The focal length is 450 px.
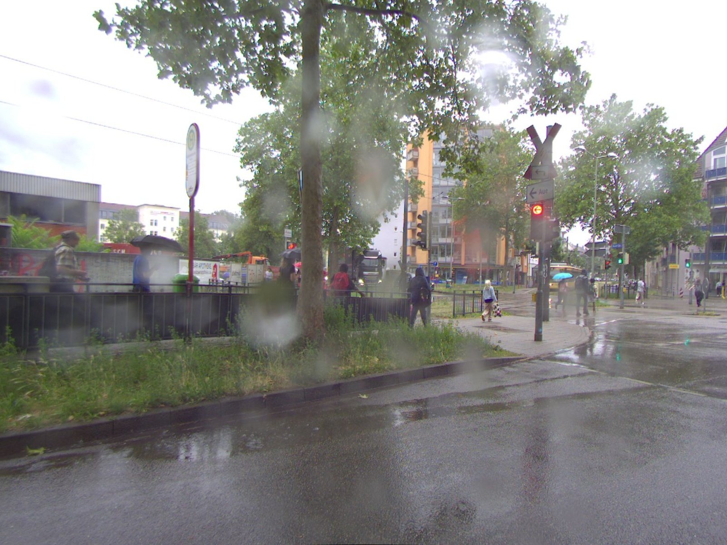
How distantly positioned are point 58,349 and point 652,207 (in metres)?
39.1

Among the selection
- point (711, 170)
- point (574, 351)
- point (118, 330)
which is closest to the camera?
point (118, 330)

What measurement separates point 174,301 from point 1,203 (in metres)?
17.0

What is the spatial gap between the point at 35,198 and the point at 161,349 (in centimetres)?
2218

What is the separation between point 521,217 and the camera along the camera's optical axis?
10858 mm

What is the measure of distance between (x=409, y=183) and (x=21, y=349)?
2832 centimetres

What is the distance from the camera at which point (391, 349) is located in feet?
25.4

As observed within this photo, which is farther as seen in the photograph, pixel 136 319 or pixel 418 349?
pixel 418 349

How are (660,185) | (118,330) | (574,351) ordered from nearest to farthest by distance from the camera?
(118,330)
(574,351)
(660,185)

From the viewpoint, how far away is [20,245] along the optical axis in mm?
14228

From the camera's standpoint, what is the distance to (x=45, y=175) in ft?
64.2

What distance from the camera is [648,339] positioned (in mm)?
10490

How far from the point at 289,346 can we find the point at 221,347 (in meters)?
1.25

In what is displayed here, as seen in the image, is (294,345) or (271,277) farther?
(271,277)

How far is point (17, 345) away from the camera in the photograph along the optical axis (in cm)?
585

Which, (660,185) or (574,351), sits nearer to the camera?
(574,351)

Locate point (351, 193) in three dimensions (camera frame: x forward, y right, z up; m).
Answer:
(30.66, -0.77, 5.18)

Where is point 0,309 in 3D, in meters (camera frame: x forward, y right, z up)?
(5.74, -4.63, -0.45)

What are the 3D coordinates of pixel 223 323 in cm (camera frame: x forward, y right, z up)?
(767, -239, -84)

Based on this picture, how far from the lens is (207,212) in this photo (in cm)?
6289

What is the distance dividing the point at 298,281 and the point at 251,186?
21.4 meters

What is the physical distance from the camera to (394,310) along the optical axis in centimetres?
1089

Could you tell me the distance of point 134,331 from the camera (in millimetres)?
5603
